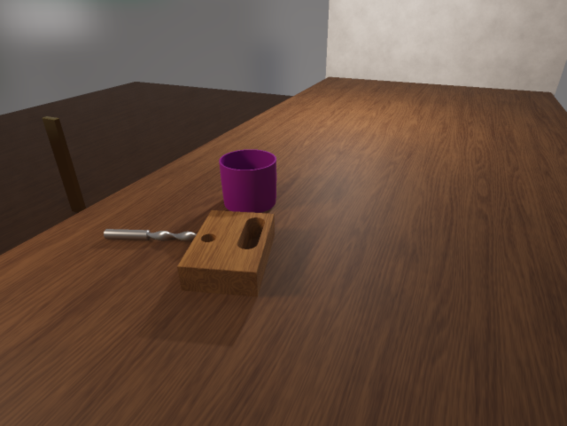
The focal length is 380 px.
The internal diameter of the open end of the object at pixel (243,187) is 7.4 cm.
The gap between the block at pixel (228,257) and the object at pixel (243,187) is 4.5 cm.
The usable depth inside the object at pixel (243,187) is 6.2 cm.
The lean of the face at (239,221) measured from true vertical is 89 deg.
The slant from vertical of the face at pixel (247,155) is 0 deg.
